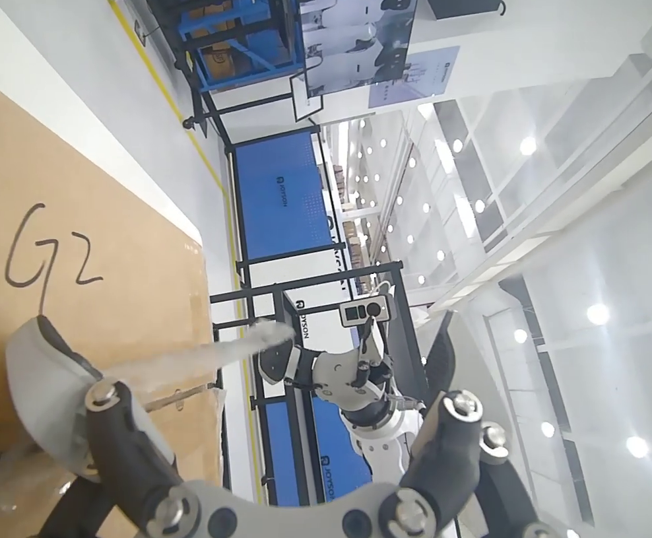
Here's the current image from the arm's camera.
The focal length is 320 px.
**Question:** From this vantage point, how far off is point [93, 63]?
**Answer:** 1.44 meters

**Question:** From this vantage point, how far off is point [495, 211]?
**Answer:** 5.02 meters

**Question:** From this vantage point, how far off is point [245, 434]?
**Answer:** 2.53 meters

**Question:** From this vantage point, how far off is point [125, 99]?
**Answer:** 1.70 meters

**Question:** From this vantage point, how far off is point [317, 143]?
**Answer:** 3.82 meters

